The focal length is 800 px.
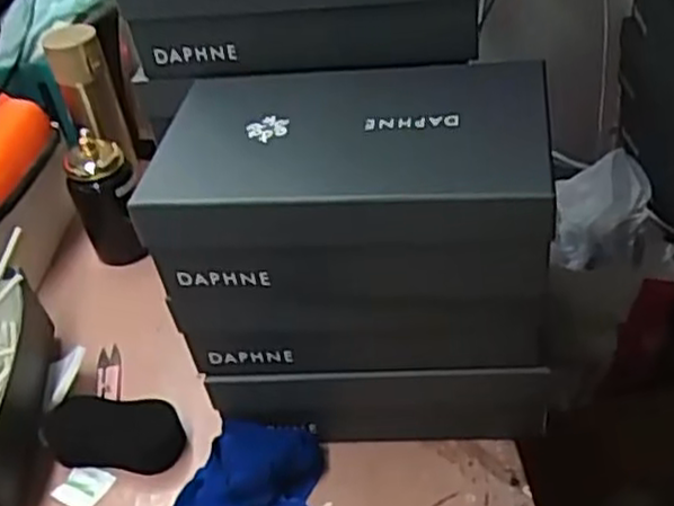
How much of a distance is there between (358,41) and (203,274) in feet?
0.790

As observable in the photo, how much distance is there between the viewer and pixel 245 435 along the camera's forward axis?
0.714m

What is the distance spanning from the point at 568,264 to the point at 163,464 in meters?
0.553

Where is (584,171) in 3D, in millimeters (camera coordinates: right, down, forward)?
(333, -109, 1068)

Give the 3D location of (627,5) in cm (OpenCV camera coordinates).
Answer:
(41.6, -35.4, 114.6)

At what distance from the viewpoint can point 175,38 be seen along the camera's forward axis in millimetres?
696

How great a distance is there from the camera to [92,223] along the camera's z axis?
3.099 feet

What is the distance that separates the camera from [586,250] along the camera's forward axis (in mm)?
994

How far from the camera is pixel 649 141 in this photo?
115.5 cm

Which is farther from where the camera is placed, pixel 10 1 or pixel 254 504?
pixel 10 1

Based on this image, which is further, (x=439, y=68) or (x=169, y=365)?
(x=169, y=365)

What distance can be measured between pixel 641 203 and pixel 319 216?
0.605 meters

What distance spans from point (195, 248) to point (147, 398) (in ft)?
0.809

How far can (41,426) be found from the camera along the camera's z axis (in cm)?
79.4

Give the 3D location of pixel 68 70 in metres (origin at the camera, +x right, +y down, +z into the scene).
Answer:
(-0.308, -0.209, 0.940)

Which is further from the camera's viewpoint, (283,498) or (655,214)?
(655,214)

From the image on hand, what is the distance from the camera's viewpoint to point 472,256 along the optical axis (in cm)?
56.0

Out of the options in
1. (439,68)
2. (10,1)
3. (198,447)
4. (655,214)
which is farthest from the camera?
(10,1)

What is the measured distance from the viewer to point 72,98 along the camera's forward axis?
0.948 meters

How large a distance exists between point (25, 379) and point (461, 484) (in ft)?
1.453

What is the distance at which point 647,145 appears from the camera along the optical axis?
3.788 feet

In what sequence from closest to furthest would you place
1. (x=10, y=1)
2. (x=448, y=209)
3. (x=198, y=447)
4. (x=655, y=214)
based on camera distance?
(x=448, y=209) → (x=198, y=447) → (x=655, y=214) → (x=10, y=1)

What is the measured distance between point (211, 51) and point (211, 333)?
24.1 cm
